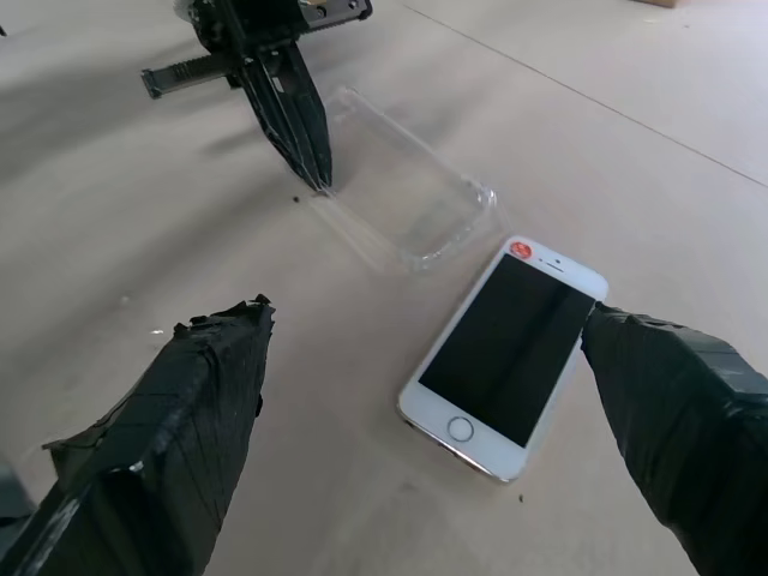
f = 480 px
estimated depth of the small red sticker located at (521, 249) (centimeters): 24.4
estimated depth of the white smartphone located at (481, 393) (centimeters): 19.8
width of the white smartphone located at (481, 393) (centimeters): 5.5
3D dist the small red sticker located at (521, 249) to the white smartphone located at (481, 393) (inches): 3.3
